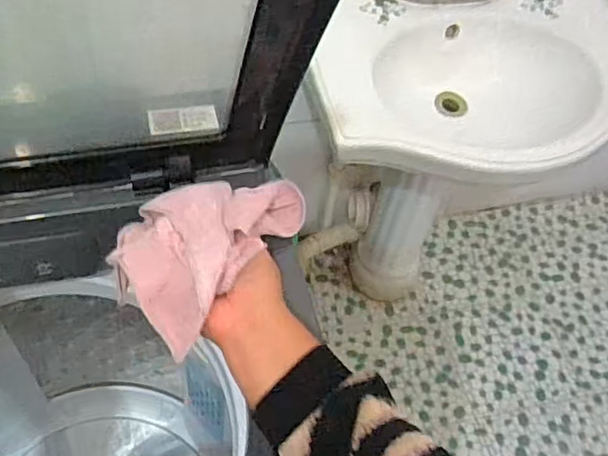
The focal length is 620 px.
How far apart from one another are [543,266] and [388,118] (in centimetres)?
97.8

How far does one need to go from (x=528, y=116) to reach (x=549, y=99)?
0.140 ft

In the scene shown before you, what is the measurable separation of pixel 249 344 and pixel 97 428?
0.74 meters

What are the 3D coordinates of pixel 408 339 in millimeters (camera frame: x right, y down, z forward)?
(265, 291, 1594)

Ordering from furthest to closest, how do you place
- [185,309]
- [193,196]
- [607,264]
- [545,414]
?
[607,264], [545,414], [193,196], [185,309]

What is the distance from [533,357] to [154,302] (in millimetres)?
1364

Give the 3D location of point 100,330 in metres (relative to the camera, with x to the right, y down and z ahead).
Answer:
(-0.309, 0.157, 0.922)

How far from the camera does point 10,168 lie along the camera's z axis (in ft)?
1.89

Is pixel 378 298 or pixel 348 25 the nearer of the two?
pixel 348 25

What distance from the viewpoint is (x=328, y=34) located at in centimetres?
104.2

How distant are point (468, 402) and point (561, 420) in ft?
0.74

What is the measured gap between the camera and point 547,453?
1.45 meters

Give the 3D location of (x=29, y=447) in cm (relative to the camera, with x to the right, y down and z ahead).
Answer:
(-46.5, 37.3, 100.5)

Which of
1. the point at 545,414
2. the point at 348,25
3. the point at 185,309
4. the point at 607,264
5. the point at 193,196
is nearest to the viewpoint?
the point at 185,309

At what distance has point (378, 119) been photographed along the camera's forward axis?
3.296 ft

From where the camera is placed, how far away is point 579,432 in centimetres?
149.4

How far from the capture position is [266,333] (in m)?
0.44

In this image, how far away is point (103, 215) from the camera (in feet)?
1.98

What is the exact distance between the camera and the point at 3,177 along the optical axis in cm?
57.7

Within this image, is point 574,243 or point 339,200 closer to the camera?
point 339,200

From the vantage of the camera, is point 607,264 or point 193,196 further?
point 607,264

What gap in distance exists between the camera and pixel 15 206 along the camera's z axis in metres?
0.59

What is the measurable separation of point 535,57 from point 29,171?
0.92 meters
